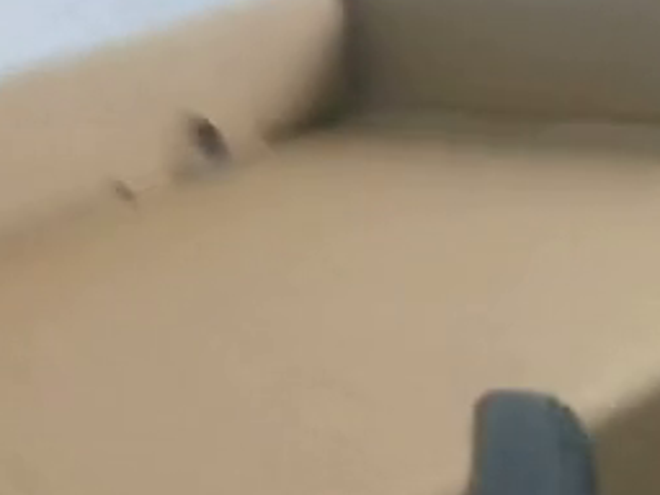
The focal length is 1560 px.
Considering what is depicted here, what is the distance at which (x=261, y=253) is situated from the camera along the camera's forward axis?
1.099 feet

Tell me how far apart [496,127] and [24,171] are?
0.400 ft

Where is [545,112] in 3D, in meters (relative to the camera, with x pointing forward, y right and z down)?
(0.408, 0.057, -0.036)

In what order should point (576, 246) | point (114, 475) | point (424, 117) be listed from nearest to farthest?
point (114, 475) → point (576, 246) → point (424, 117)

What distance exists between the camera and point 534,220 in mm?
328

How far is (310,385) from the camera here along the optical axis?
26.4cm

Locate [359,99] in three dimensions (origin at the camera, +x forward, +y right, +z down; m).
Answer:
(0.446, 0.008, -0.043)

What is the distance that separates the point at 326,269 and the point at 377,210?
38 mm

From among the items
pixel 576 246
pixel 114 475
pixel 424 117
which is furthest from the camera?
pixel 424 117

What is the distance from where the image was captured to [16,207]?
37.9cm

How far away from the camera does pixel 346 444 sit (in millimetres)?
241

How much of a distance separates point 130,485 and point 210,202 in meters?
0.151

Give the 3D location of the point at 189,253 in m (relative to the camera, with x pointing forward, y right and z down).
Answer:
(0.344, -0.031, 0.001)

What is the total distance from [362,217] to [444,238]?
29mm

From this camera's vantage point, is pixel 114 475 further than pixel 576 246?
No

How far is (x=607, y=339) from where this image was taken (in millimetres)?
265

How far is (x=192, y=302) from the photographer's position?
0.313 m

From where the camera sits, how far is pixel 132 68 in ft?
1.301

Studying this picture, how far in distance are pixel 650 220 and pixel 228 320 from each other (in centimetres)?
8.9

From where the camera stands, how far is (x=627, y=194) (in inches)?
13.25

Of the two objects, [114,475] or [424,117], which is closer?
[114,475]

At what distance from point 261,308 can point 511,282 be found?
0.049m
